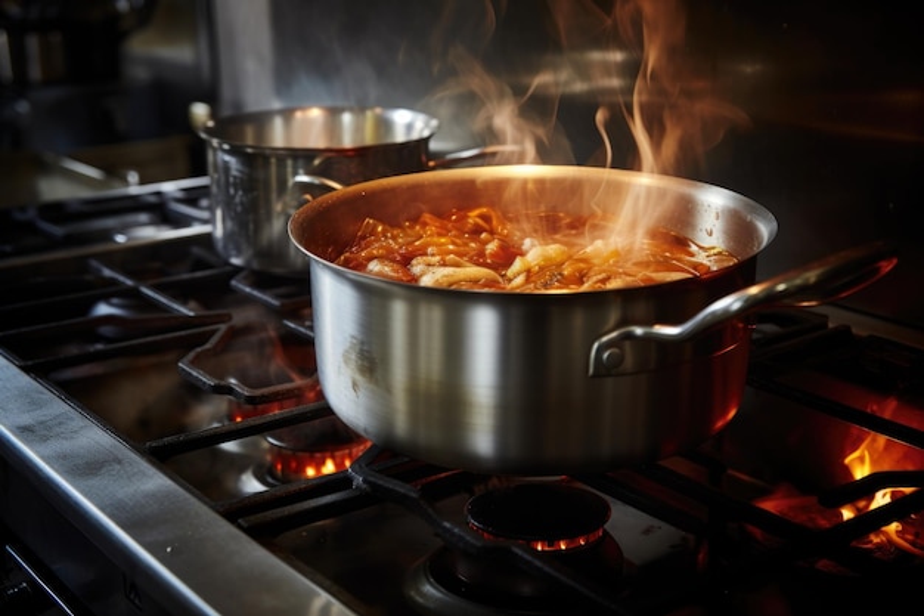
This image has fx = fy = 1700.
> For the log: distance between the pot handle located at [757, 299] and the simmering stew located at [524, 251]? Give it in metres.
A string stretched from the pot handle located at [757, 299] to the simmering stew located at [524, 251] would measure 0.266 m.
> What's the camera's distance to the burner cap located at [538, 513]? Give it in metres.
The distance from the camera to the burner cap located at [538, 513] is 0.927 m.
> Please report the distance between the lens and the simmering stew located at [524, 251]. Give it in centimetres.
The camera is separated from the simmering stew located at [524, 251] by 105.2 cm.
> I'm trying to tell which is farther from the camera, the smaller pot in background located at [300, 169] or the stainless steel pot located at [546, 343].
From the camera's viewpoint, the farther of the smaller pot in background located at [300, 169] and the stainless steel pot located at [546, 343] is the smaller pot in background.
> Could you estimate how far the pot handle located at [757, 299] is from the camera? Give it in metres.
The pot handle located at [757, 299] appears at a camera distance of 0.807 m.
